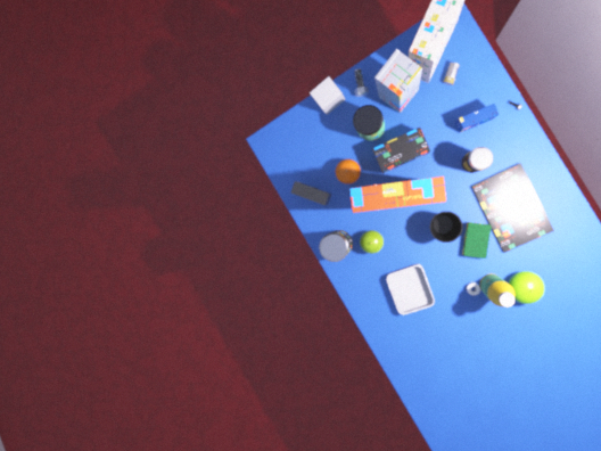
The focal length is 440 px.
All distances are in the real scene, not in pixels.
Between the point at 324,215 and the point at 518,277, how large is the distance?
51.4 cm

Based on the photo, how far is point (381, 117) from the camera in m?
1.055

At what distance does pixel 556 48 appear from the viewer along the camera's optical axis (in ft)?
4.816

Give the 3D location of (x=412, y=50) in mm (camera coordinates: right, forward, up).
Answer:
(243, 950, 379)

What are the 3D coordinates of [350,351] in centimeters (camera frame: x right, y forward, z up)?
(24.2, 214.4, -61.3)

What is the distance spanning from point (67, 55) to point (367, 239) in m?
2.079

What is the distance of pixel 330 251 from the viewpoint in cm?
110.4

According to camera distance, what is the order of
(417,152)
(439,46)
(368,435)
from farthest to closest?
1. (368,435)
2. (417,152)
3. (439,46)

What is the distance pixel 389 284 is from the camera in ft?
3.855

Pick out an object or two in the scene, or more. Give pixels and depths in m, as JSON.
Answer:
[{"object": "block", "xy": [328, 96], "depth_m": 1.112}, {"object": "bottle", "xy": [497, 290], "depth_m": 0.989}, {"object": "book", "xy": [512, 207], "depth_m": 1.094}, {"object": "box", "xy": [437, 25], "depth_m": 0.936}]

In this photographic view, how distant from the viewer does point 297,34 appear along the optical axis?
210.0 centimetres

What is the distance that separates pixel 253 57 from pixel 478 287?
1.580m

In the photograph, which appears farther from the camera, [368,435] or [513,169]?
[368,435]

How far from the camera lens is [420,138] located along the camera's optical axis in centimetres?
107.5

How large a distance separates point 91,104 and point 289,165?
1.623 meters

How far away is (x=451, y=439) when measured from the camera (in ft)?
3.858

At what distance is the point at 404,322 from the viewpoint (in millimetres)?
1184

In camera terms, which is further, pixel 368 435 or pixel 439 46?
pixel 368 435
